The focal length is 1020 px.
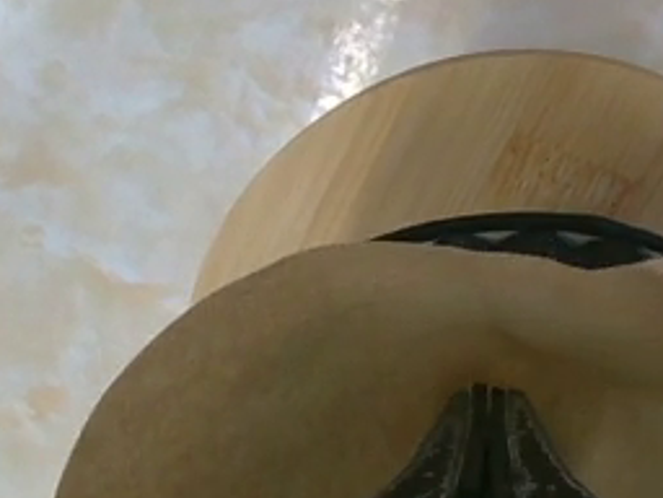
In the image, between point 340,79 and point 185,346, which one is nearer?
point 185,346

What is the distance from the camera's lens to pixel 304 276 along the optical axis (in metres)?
0.104

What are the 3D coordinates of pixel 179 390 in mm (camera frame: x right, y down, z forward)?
(-15, 15, 110)

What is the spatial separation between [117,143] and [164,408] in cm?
22.8

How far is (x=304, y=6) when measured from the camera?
0.303 meters

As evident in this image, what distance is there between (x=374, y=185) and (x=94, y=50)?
17.8 centimetres

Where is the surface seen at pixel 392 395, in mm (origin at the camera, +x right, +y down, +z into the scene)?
(8, 18, 127)

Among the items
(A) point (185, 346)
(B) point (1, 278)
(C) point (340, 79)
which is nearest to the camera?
(A) point (185, 346)

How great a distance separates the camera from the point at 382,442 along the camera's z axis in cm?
13.0

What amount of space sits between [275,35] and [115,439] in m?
0.216

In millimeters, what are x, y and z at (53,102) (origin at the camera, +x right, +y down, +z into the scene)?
(-83, -44, 328)

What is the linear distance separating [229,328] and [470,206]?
0.210 ft

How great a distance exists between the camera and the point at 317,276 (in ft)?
0.344

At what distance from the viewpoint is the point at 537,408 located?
0.437 feet

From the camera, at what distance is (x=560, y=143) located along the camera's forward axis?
15.9 centimetres

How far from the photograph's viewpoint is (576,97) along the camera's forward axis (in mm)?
158

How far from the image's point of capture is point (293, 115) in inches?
12.34

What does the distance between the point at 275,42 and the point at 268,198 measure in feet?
0.459

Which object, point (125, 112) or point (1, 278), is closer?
point (125, 112)

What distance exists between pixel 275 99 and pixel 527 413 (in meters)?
0.202

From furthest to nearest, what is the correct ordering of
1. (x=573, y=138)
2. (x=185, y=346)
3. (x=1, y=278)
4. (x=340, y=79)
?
1. (x=1, y=278)
2. (x=340, y=79)
3. (x=573, y=138)
4. (x=185, y=346)

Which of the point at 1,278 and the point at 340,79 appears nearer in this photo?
the point at 340,79

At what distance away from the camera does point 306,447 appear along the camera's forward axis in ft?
0.403
